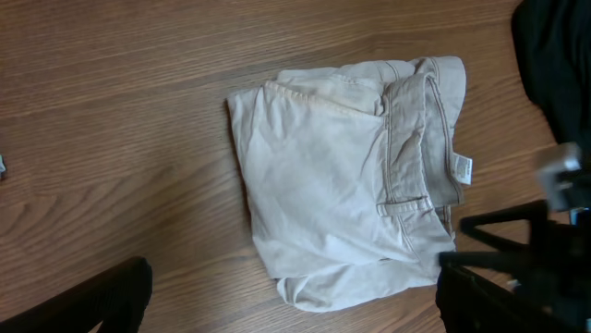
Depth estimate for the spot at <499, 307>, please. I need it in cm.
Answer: Around 6.7 cm.
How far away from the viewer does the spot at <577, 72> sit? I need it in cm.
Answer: About 46.6 cm.
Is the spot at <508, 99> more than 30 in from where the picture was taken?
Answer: No
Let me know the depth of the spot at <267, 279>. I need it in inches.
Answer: It's about 14.7 in away.
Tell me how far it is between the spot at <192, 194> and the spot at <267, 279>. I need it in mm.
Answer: Around 140 mm.
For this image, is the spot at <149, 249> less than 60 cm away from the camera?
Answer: Yes
